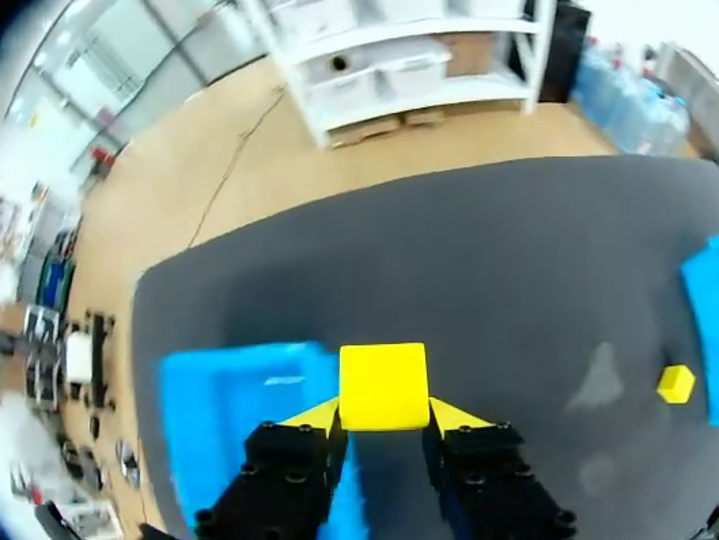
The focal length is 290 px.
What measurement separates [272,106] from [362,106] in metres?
0.832

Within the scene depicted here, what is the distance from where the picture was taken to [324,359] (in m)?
0.205

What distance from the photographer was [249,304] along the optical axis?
29.5 centimetres

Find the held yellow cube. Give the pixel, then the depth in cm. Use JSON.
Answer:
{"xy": [382, 382], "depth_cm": 9.7}

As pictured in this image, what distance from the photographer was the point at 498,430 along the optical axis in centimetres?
7.5

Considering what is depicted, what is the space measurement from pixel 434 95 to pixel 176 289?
4.252 feet

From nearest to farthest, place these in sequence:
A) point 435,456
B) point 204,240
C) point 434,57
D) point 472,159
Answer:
point 435,456 → point 434,57 → point 472,159 → point 204,240

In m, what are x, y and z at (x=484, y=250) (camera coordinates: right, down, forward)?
(0.119, -0.020, 0.255)

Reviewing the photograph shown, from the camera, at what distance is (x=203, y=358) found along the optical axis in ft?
0.689

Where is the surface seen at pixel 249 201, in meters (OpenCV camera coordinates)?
(-0.563, -0.351, 1.360)

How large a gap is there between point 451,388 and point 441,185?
205mm

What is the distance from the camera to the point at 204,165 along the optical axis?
160.6 cm

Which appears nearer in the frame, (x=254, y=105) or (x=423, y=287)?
(x=423, y=287)

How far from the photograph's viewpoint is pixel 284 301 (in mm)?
286

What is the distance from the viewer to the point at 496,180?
10.94 inches

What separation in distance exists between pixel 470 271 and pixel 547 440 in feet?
0.577

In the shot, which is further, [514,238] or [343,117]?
[343,117]

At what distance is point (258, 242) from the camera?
1.050 feet
